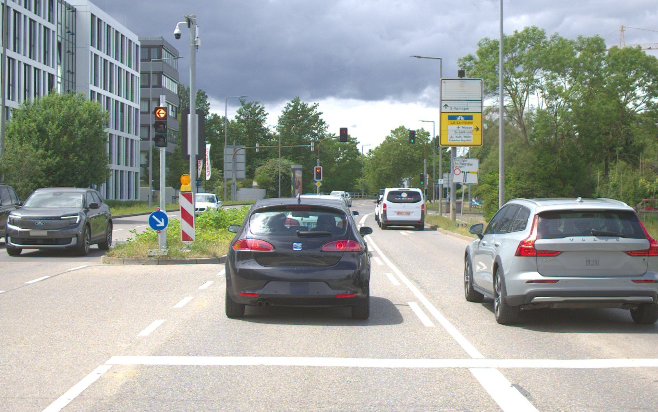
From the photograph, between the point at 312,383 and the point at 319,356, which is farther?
the point at 319,356

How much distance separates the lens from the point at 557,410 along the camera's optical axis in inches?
330

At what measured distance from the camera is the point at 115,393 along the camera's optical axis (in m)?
8.80

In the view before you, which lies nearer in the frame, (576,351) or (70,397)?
(70,397)

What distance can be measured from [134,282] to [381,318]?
6.52m

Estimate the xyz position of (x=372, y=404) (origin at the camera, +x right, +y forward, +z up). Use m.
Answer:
(0.34, 8.63, -1.48)

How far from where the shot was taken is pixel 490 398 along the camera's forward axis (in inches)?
347

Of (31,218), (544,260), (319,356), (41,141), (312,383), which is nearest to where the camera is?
(312,383)

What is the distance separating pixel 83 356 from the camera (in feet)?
35.9

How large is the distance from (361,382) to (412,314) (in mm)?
5487

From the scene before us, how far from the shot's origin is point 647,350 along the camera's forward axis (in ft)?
38.3

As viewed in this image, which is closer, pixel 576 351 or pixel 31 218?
pixel 576 351

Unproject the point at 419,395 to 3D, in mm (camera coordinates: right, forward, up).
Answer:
(714, 9031, -1477)

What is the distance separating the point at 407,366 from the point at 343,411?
238cm

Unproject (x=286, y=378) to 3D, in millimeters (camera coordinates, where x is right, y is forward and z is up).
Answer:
(-334, 9695, -1449)

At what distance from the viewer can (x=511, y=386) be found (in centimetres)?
951

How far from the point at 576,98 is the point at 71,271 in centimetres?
5482

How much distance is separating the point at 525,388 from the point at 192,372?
111 inches

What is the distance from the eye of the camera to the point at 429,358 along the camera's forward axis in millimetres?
11100

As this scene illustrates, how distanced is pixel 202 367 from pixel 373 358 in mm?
1643

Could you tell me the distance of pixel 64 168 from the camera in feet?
174

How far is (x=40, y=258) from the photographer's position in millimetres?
26166

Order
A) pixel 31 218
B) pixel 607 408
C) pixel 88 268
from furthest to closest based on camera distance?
pixel 31 218, pixel 88 268, pixel 607 408
